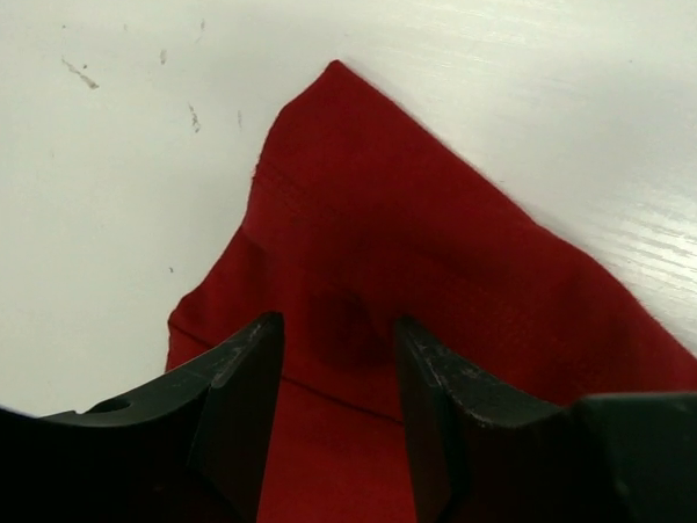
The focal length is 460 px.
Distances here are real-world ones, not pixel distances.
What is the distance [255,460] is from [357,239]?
0.241 feet

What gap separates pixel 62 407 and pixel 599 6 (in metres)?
0.272

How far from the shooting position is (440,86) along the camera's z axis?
14.2 cm

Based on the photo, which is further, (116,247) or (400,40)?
(116,247)

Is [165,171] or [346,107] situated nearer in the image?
[346,107]

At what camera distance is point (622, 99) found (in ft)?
0.416

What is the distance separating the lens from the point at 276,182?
0.158 metres

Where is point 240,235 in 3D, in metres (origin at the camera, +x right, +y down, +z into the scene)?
(-0.040, -0.010, 0.171)

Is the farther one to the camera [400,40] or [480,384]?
[400,40]

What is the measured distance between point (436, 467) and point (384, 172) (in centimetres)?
9.5

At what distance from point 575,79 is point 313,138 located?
0.267 feet

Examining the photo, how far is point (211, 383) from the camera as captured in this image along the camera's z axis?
0.284ft

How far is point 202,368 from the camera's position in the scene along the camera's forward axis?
9.5 cm

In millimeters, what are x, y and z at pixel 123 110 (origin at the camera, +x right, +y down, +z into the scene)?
(-90, -60, 181)

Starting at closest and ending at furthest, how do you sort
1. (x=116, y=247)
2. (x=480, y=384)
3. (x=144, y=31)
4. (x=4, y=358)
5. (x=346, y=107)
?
(x=480, y=384) → (x=346, y=107) → (x=144, y=31) → (x=116, y=247) → (x=4, y=358)

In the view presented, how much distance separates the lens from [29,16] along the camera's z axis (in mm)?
188

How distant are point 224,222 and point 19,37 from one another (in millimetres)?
122

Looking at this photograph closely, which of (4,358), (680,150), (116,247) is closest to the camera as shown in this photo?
(680,150)

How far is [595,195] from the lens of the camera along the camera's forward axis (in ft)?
0.435

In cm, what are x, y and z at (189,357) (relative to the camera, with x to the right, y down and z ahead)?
(-6.3, 3.8, 17.9)

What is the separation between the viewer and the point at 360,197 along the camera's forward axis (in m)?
0.148

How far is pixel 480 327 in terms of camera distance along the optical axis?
143 millimetres

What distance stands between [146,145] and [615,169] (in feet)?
0.545
